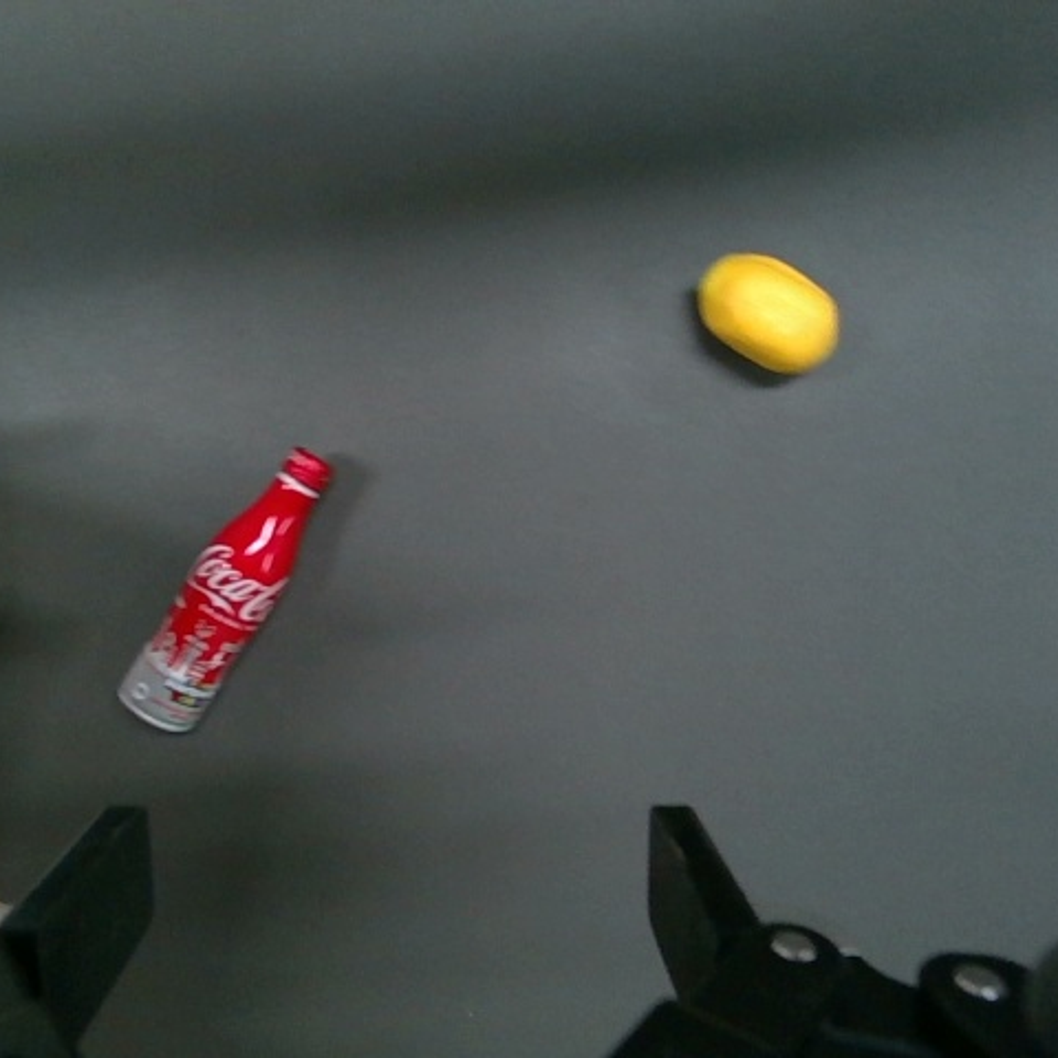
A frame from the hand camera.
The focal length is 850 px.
- which direction does the lemon need to be dragged to reach the red soda bottle, right or left?
- Left.
- Is the red soda bottle more than 3.1 centimetres in width? Write 1 for yes and 0 for no.
- 1
- Down or up in the picture: which way must the lemon go to end up at the red soda bottle?
- Down.
